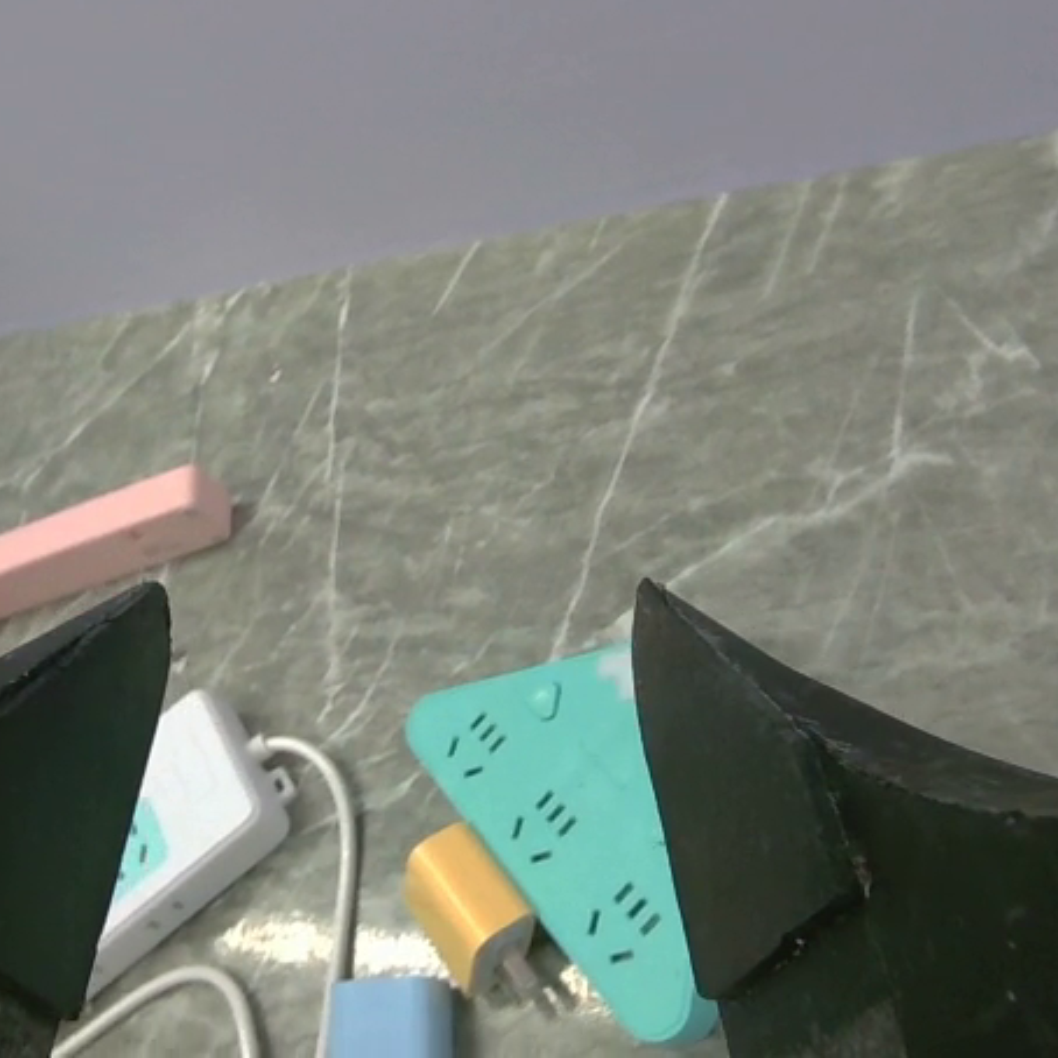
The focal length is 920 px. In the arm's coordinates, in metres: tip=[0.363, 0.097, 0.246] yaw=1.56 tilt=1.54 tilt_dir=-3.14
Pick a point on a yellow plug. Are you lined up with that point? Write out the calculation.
Yellow plug: at (474, 917)
Spot straight below the gripper: (679, 926)
Error right in the image ≈ -0.060 m
Error up in the image ≈ -0.002 m
Image right, in the arm's axes = (cos(yaw), sin(yaw)) = (cos(1.56), sin(1.56)) = (0.011, 1.000)
Image up, in the arm's axes = (-sin(yaw), cos(yaw)) = (-1.000, 0.011)
Move = error right · image right + error up · image up = -0.060 · (0.011, 1.000) + (-0.002) · (-1.000, 0.011) = (0.001, -0.060) m
Goal = tip + move = (0.363, 0.097) + (0.001, -0.060) = (0.364, 0.037) m
Distance to move = √(0.001² + (-0.060)²) = 0.060 m
Lined up (within 0.02 m)? 0.060 ≥ 0.02, so no
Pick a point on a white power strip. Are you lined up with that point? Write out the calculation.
White power strip: at (210, 819)
Spot straight below the gripper: (679, 926)
Error right in the image ≈ -0.181 m
Error up in the image ≈ 0.048 m
Image right, in the arm's axes = (cos(yaw), sin(yaw)) = (cos(1.56), sin(1.56)) = (0.011, 1.000)
Image up, in the arm's axes = (-sin(yaw), cos(yaw)) = (-1.000, 0.011)
Move = error right · image right + error up · image up = -0.181 · (0.011, 1.000) + 0.048 · (-1.000, 0.011) = (-0.050, -0.180) m
Goal = tip + move = (0.363, 0.097) + (-0.050, -0.180) = (0.313, -0.083) m
Distance to move = √((-0.050)² + (-0.180)²) = 0.187 m
Lined up (within 0.02 m)? 0.187 ≥ 0.02, so no
